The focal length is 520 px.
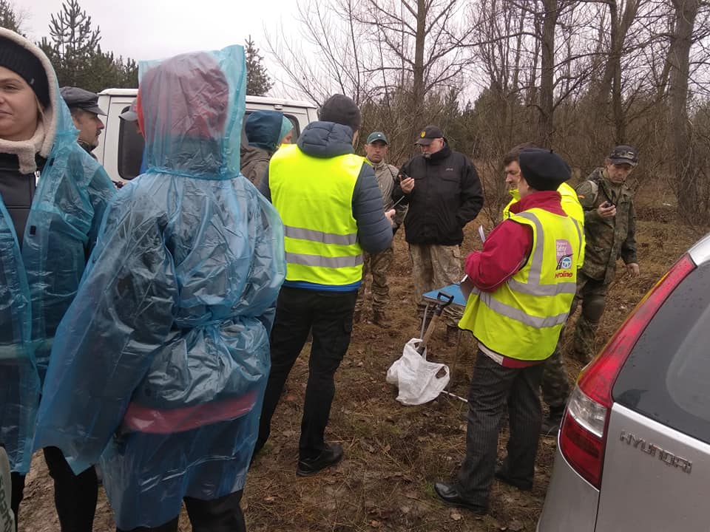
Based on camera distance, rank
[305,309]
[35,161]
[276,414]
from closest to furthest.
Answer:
[35,161] < [305,309] < [276,414]

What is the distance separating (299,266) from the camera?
2.73 metres

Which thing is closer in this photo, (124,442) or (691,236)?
(124,442)

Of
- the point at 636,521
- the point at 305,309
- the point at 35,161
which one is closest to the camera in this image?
the point at 636,521

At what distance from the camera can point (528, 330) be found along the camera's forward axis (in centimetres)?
256

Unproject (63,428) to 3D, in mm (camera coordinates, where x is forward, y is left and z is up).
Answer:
(1516, 854, -476)

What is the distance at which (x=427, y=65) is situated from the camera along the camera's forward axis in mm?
9742

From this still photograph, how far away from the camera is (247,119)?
4020 mm

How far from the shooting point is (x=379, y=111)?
7.76m

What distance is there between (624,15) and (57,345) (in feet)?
30.6

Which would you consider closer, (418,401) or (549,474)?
(549,474)

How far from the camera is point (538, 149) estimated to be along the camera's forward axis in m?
2.69

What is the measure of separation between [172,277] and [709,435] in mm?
1483

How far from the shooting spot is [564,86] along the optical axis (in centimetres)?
846

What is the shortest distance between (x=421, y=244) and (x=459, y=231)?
1.34ft

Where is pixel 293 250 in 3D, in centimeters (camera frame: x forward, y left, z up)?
(274, 33, 8)

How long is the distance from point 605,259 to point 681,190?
4097mm

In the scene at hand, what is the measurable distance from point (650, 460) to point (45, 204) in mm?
2009

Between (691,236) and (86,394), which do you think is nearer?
(86,394)

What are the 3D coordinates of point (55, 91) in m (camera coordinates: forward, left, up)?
(1.86, 1.08, 0.63)

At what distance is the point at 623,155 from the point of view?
439 cm

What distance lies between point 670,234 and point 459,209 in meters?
7.47

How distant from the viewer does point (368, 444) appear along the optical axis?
3.39 m
